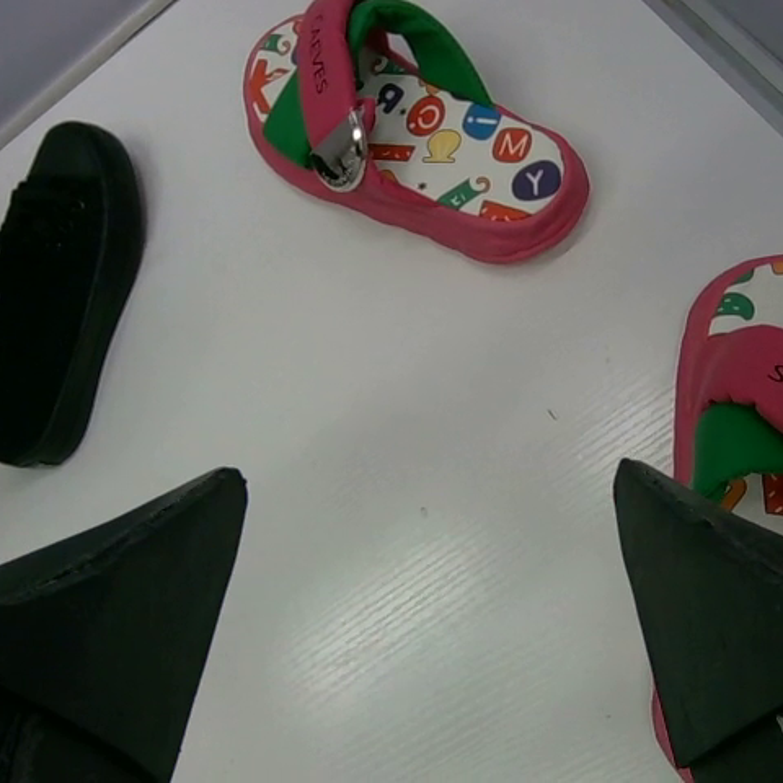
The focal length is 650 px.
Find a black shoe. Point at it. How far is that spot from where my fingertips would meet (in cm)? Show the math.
Where the fingertips would meet: pixel (427, 479), depth ≈ 14.9 cm
Black shoe: pixel (46, 297), depth ≈ 42.1 cm
Ahead = object depth − fingertip depth = 42.1 − 14.9 = 27.2 cm
Right of the fingertips ≈ -26.1 cm
Down from the fingertips ≈ -8.4 cm
Total distance = √(ahead² + right² + down²) = √(27.2² + (-26.1)² + (-8.4)²) = 38.6 cm
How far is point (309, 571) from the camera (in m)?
0.38
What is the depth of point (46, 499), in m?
0.45
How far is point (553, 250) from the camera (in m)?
0.38
